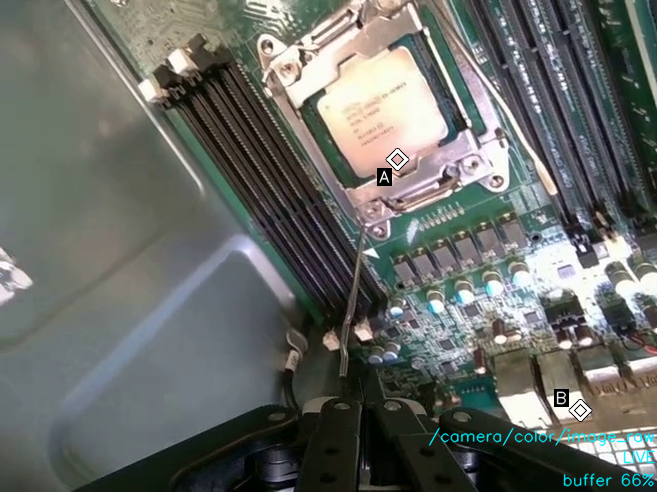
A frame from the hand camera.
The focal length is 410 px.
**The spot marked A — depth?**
Roughly 0.169 meters.

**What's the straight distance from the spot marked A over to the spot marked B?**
Close to 0.143 meters.

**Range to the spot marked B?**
Depth: 0.184 meters.

